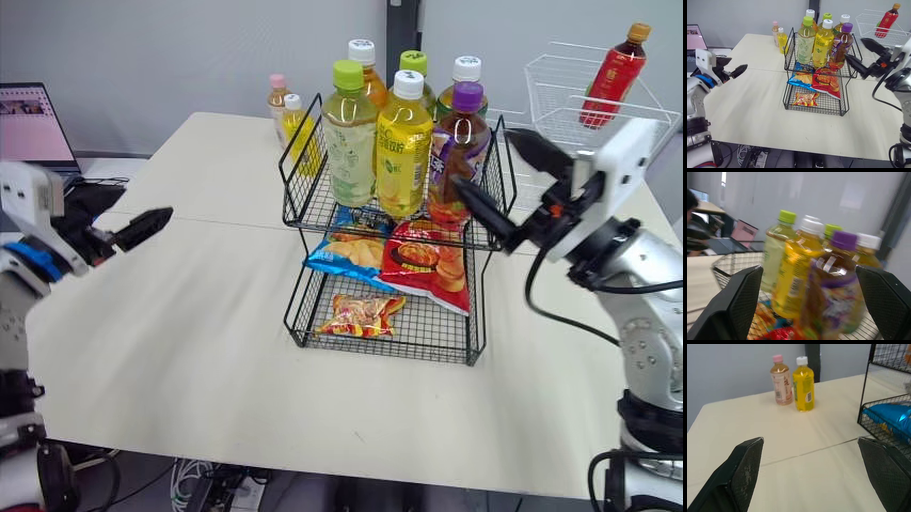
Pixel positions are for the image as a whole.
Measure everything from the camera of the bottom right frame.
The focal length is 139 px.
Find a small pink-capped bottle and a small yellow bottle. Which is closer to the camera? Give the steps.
Small pink-capped bottle: pixel (780, 380), depth: about 43.0 cm
Small yellow bottle: pixel (804, 384), depth: about 37.9 cm
Depths: 37.9 < 43.0
Closer to the camera: small yellow bottle
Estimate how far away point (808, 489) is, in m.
0.233
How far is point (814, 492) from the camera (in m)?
0.228
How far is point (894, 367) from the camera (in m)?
0.228
